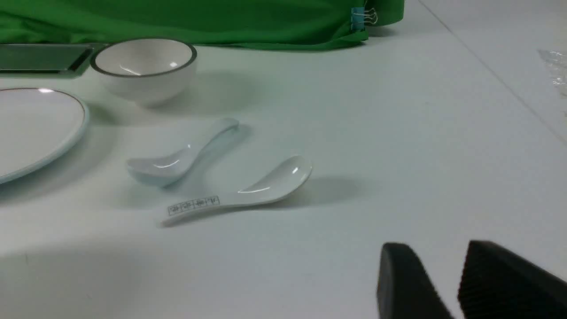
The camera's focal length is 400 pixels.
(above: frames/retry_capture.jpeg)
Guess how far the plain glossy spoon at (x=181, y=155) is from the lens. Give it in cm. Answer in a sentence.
Its depth is about 38.0 cm.
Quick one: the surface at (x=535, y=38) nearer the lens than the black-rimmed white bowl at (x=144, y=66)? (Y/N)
N
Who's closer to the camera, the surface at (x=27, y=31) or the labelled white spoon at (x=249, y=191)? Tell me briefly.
The labelled white spoon at (x=249, y=191), it seems.
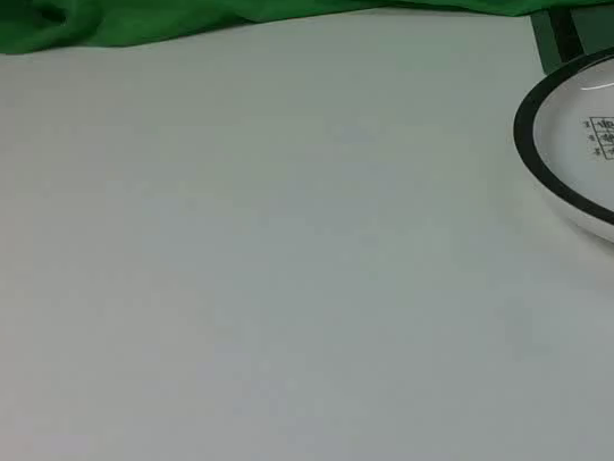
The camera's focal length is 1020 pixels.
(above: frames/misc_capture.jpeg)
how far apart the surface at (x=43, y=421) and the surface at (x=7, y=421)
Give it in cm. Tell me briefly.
Around 1.2 cm.
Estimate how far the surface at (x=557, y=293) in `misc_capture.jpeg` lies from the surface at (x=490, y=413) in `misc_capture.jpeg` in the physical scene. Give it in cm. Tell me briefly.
Straight line: 6.7 cm.
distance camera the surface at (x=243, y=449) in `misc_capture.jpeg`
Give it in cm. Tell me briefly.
Maybe 32.2 cm.
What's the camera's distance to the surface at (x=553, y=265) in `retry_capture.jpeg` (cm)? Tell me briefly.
About 29.2 cm.
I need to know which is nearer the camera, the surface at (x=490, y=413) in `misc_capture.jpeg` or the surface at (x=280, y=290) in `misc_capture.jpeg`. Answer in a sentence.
The surface at (x=490, y=413) in `misc_capture.jpeg` is closer.
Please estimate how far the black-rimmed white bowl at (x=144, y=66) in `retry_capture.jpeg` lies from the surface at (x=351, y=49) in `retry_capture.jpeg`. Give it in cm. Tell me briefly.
roughly 30.2 cm
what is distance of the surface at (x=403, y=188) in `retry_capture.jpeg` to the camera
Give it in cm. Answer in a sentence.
Its depth is about 35.4 cm.
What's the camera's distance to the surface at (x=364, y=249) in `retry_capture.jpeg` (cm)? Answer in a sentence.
I'd estimate 29.8 cm.
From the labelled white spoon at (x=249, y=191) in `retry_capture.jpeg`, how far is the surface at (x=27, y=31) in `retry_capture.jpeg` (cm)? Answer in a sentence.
My estimate is 48.9 cm.
